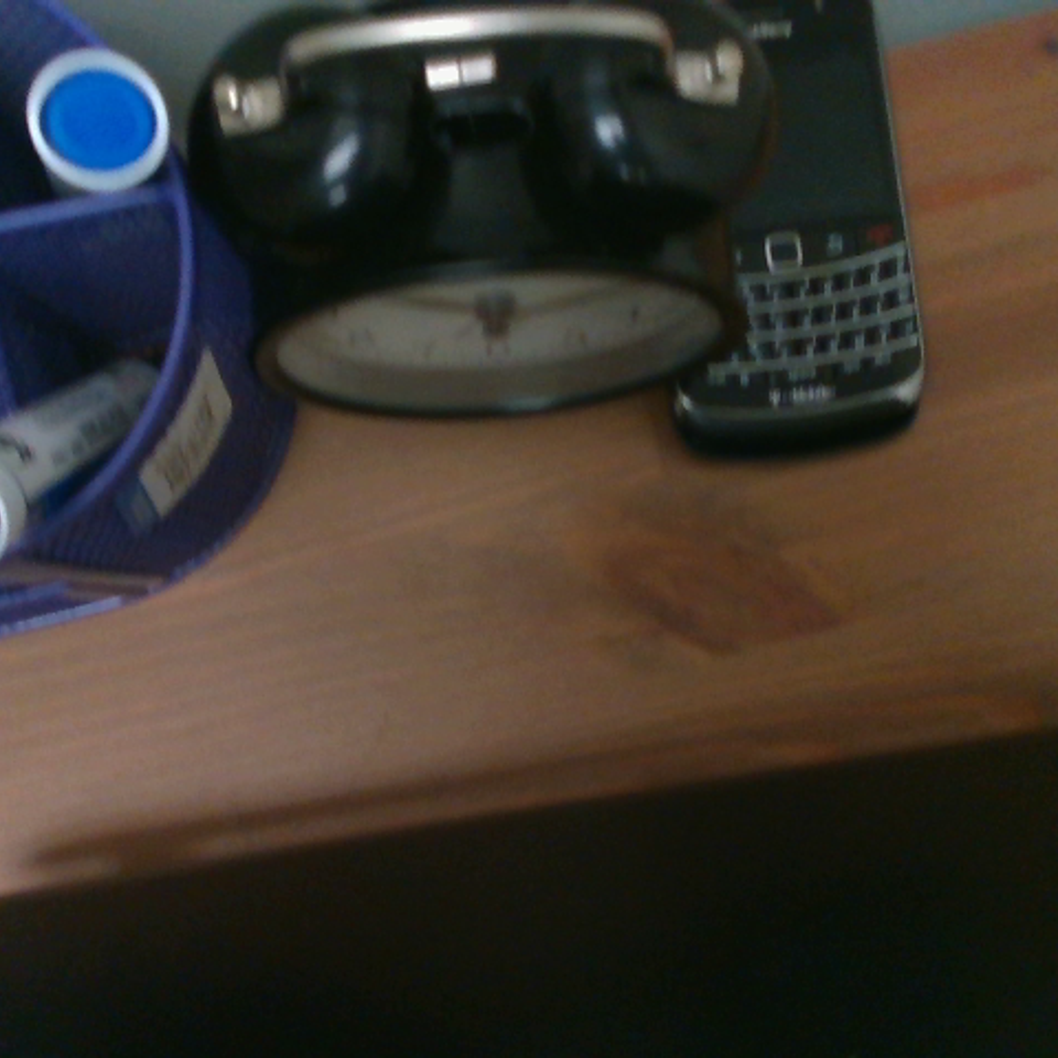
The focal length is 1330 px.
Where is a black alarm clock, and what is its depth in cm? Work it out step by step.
Location: (472, 199)
Endpoints: (217, 211), (731, 204)
Size in pixels = √((731 - 217)² + (211 - 204)²) = 514 px
Physical size ≈ 8.1 cm
Distance from the camera = focal length × physical size / size in pixels = 1330 × 8.1 / 514 = 21.0 cm
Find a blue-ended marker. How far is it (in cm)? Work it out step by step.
Location: (95, 111)
Endpoints: (32, 136), (163, 103)
Size in pixels = √((163 - 32)² + (136 - 103)²) = 135 px
Physical size ≈ 1.7 cm
Distance from the camera = focal length × physical size / size in pixels = 1330 × 1.7 / 135 = 16.7 cm
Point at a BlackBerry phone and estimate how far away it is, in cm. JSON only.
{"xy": [825, 369], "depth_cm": 29.7}
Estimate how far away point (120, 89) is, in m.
0.176
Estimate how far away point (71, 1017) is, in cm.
21.0
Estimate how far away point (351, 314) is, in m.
0.235
